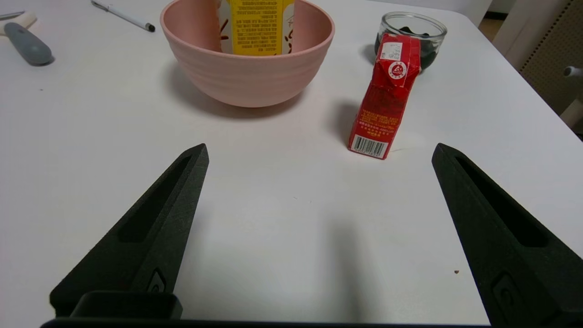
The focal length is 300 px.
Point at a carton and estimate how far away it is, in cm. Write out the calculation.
Position in the image: (256, 21)
Edge pixels: (220, 28), (293, 28)
Apparent span = 293 - 220 = 73 px
Actual span ≈ 5.8 cm
Depth = focal length * actual span / apparent span = 300 * 5.8 / 73 = 23.8 cm
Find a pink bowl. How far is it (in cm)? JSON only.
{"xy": [249, 81], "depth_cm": 22.6}
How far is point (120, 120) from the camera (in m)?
0.263
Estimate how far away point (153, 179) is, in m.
0.222
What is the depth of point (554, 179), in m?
0.261
